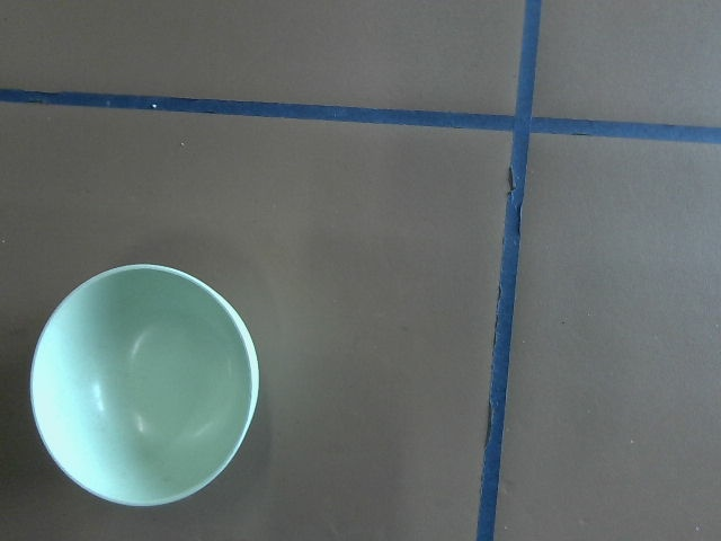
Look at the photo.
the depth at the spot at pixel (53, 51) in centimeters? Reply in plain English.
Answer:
As far as I can tell, the spot at pixel (53, 51) is 37.6 centimetres from the camera.
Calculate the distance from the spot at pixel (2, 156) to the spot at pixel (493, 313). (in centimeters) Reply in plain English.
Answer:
From the spot at pixel (2, 156) to the spot at pixel (493, 313) it is 36.3 centimetres.
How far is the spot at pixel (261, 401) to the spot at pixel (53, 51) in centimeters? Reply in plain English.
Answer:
The distance of the spot at pixel (261, 401) from the spot at pixel (53, 51) is about 29.3 centimetres.
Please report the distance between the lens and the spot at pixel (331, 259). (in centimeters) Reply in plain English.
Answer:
The depth of the spot at pixel (331, 259) is 34.3 centimetres.
